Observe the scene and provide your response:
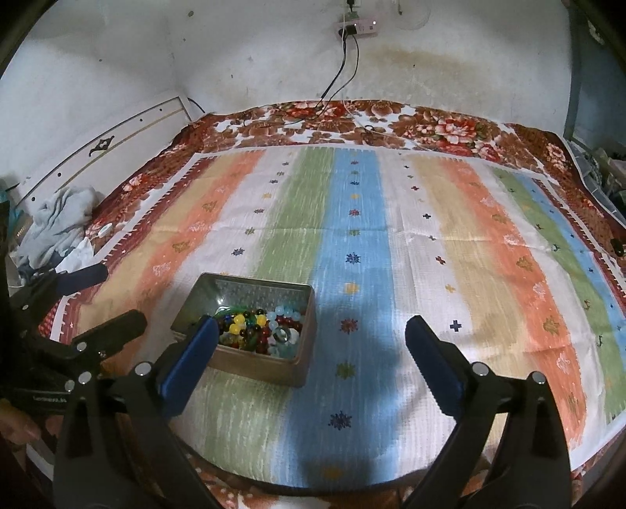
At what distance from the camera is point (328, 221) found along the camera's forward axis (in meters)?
0.441

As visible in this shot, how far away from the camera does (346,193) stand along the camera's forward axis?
0.507 meters

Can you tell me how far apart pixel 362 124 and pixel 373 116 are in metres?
0.087

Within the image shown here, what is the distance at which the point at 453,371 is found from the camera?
0.068m

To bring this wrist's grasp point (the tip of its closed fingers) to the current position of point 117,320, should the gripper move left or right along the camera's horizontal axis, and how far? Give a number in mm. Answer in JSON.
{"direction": "left", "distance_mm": 115}

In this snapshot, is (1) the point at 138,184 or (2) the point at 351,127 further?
(2) the point at 351,127

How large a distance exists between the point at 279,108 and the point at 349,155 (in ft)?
1.942

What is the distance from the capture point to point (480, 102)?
0.752 meters

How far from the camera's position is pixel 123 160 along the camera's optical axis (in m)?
0.746

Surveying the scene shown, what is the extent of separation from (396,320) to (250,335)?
0.594ft

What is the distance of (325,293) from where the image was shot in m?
0.325

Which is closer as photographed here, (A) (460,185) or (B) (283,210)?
(B) (283,210)

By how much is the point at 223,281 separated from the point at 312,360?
0.476 ft

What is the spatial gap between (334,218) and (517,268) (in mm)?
363

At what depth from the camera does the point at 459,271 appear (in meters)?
0.326

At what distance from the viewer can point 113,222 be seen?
0.516 metres

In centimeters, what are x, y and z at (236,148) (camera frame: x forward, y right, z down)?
(79.5, -28.3, -38.6)

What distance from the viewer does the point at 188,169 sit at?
720mm

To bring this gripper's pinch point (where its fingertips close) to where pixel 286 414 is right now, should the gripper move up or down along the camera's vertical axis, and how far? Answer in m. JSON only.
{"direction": "down", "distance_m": 0.129}

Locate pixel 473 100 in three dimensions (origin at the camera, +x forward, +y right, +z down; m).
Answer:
(0.759, 0.748, -0.712)

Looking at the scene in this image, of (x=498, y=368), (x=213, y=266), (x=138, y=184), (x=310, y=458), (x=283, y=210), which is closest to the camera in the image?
(x=310, y=458)

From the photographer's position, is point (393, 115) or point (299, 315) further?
point (393, 115)

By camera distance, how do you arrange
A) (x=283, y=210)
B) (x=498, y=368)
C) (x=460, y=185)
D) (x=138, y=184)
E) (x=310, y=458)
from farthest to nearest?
(x=138, y=184) → (x=460, y=185) → (x=283, y=210) → (x=498, y=368) → (x=310, y=458)

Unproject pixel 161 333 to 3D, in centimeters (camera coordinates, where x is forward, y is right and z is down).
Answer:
(27.7, -21.4, 11.3)

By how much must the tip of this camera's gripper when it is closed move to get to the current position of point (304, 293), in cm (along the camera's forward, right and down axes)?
(13.6, -1.1, 0.8)

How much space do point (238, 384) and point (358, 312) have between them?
0.171 metres

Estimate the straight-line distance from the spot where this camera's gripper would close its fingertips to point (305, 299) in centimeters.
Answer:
14.3
